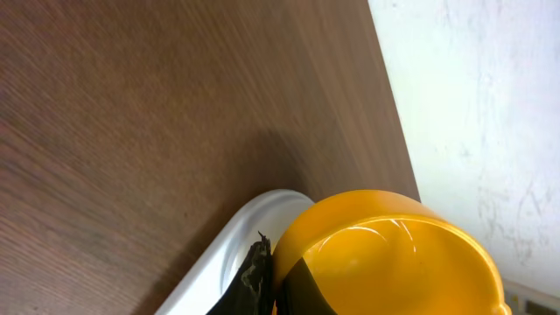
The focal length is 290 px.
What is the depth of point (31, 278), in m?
0.175
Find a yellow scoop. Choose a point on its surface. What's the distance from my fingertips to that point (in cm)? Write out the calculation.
Where the fingertips would meet: at (277, 258), depth ≈ 9.5 cm
Yellow scoop: at (395, 262), depth ≈ 10.2 cm
Forward = object depth - fingertip depth = 10.2 - 9.5 = 0.7 cm
Right of the fingertips ≈ 4.3 cm
Down from the fingertips ≈ 0.4 cm
Straight-line distance = √(forward² + right² + down²) = √(0.7² + 4.3² + 0.4²) = 4.4 cm
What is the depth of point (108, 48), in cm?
18.8
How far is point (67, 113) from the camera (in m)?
0.177
